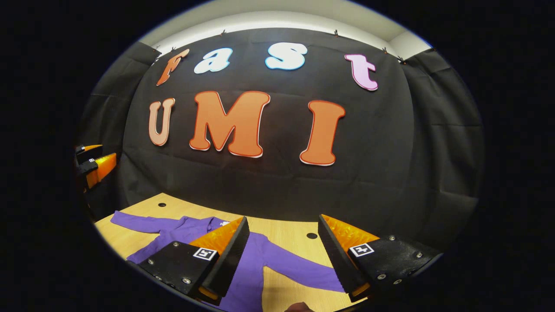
<question>What's the camera depth reading for point 192,73? Report lengths in metres.</question>
<answer>Maybe 0.456m.</answer>
<question>From where the camera stands, is point 223,99 or point 207,199 closer?</question>
<answer>Point 223,99 sits closer.</answer>
<question>Is the camera closer to point 364,163 than to point 286,214?</question>
<answer>yes</answer>
<question>Report the point-to-point distance between point 286,214 and point 223,99. Report lengths in metres.</question>
<answer>Best guess: 0.684m.</answer>
<question>Depth reading at point 189,194? Report lengths in metres.</question>
<answer>Roughly 0.656m.</answer>
<question>camera to point 320,205 distance pls
Report lengths in metres.</question>
<answer>Somewhere near 0.641m.</answer>
<question>distance point 320,205 and point 192,73
Report lengths in metres.</question>
<answer>I get 0.992m.</answer>
